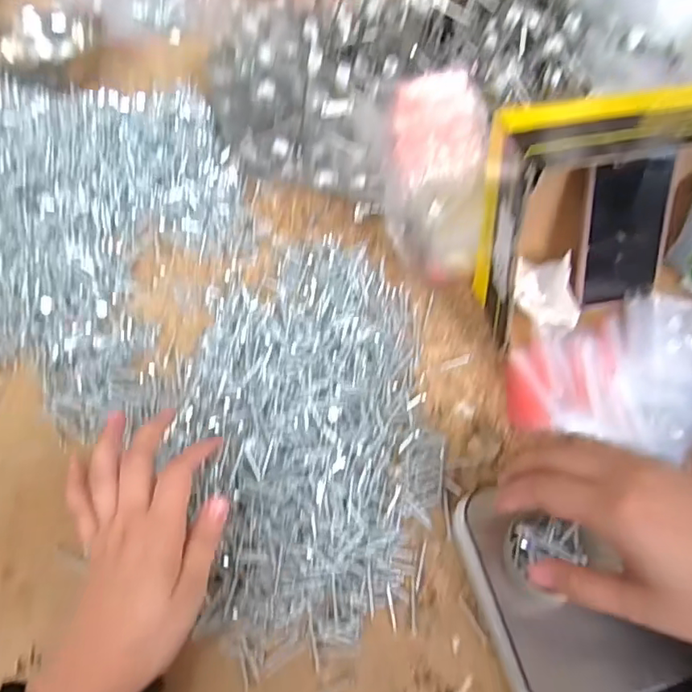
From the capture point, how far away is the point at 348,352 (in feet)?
1.579

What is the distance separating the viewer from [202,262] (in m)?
0.566

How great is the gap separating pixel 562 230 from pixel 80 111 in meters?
0.522

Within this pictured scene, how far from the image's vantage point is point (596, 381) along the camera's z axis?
45.4 cm

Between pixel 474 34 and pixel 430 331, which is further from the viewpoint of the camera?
pixel 474 34

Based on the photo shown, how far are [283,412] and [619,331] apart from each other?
1.017ft

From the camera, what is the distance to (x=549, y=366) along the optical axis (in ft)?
1.501

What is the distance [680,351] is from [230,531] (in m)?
0.414

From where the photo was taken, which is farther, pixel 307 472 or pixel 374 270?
pixel 374 270

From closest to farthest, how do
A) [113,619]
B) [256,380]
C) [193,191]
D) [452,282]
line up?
[113,619]
[256,380]
[452,282]
[193,191]

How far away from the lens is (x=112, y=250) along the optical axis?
57.0cm

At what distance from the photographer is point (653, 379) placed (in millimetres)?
462

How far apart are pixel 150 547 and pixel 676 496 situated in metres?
0.284

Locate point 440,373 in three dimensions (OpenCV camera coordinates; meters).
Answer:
(0.086, 0.024, 0.489)

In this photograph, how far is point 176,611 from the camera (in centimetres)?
31.8

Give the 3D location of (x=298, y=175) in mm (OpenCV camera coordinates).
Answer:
(-50, -190, 598)

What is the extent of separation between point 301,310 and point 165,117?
30.1cm

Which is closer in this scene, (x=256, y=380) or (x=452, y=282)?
(x=256, y=380)

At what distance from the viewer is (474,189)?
49.1 centimetres

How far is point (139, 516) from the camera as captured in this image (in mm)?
338

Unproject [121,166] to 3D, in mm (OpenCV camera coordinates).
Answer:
(-243, -197, 604)

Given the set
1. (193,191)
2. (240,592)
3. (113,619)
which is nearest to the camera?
(113,619)
